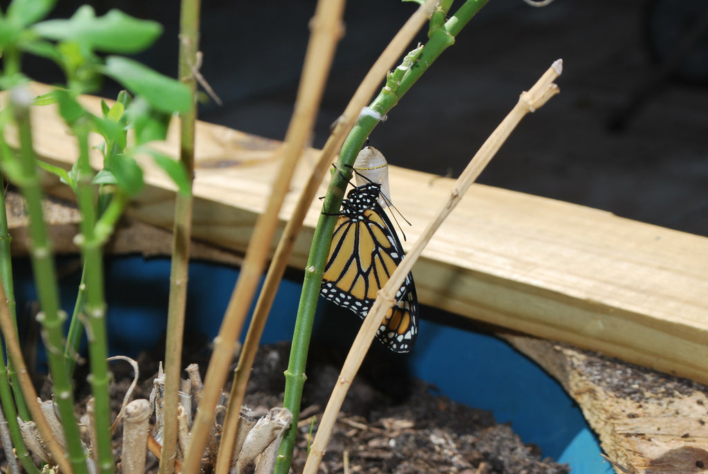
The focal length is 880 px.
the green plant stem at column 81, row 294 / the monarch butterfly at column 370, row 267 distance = 11.5 cm
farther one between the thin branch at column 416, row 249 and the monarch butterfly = the monarch butterfly
